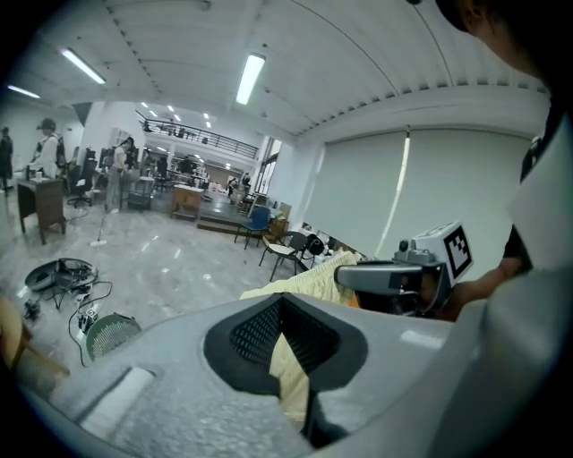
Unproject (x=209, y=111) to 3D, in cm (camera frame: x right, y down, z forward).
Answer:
(-169.4, -265.8, 229.0)

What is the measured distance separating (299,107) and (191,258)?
10.227ft

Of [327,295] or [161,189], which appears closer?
[327,295]

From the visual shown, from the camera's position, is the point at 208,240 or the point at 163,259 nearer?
the point at 163,259

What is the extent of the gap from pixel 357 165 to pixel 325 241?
1.374m

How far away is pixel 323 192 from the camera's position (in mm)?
2505

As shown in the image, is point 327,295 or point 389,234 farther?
point 389,234

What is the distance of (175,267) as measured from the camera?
4.296 feet

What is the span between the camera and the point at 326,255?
7.030ft

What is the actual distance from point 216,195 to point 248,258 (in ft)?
10.390

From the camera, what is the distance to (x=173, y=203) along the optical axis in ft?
8.072

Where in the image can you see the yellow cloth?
[291,362]

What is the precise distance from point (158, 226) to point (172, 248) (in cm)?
81.9

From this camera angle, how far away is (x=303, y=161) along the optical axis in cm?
298.4

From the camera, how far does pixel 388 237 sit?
1370 millimetres

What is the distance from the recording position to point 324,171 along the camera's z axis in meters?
2.560

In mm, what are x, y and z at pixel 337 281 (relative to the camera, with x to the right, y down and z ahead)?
(67, 68, 156)

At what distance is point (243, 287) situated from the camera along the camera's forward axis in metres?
1.484
